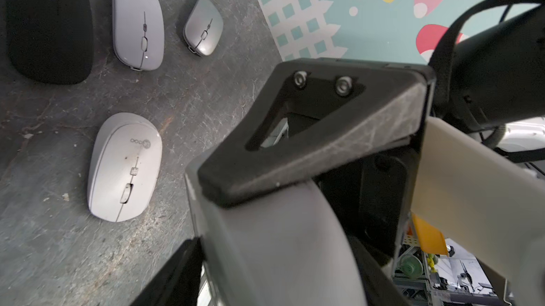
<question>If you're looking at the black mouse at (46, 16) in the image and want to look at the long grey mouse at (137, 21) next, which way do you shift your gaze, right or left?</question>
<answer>Right</answer>
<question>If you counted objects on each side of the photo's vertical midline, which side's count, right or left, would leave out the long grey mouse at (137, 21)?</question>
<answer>Right</answer>
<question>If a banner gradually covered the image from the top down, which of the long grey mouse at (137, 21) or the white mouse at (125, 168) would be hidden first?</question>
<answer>The long grey mouse</answer>
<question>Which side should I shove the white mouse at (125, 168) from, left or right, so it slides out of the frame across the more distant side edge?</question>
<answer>Left</answer>
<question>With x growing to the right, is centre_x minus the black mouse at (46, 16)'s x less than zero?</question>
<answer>No</answer>
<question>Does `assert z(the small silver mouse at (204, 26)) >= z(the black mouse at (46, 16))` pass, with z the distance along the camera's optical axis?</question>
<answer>Yes</answer>
